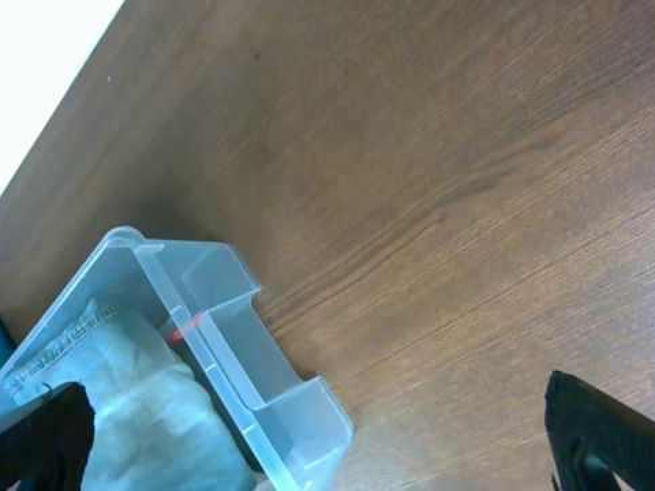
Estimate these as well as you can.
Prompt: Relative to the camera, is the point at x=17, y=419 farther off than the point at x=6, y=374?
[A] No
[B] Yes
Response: [A]

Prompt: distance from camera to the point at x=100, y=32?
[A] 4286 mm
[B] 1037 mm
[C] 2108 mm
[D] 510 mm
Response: [D]

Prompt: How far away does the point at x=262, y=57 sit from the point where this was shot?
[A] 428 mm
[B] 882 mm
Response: [A]

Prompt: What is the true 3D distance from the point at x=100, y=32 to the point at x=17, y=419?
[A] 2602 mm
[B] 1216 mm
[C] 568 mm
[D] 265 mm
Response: [C]

